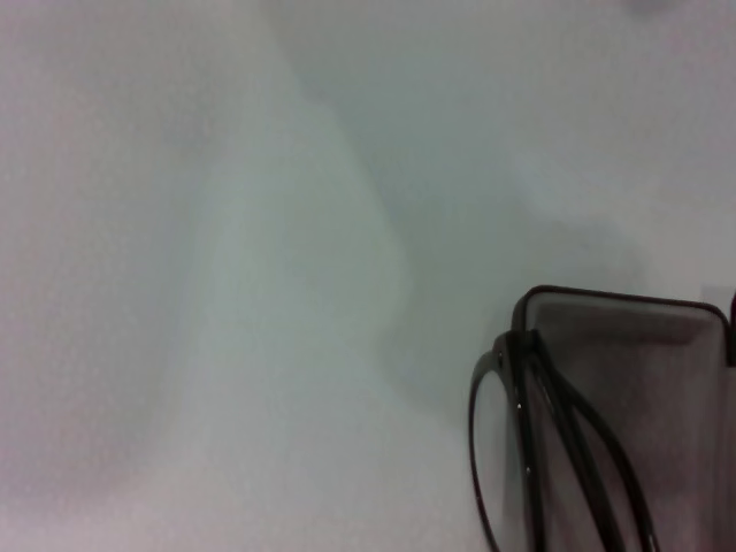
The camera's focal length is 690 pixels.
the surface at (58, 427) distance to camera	0.224 m
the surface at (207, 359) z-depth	0.232 m
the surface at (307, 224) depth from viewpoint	0.244 m
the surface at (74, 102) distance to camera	0.246 m
